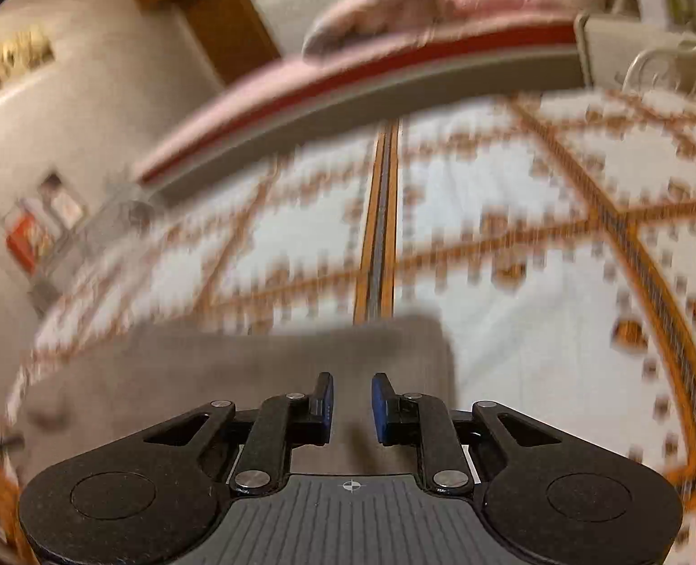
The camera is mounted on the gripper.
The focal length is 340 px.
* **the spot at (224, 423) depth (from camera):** 7.5 cm
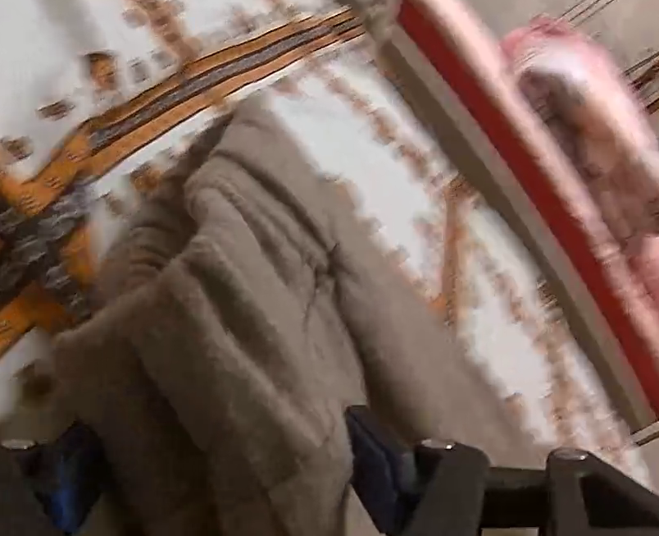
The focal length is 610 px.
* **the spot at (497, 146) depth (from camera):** 121.2 cm
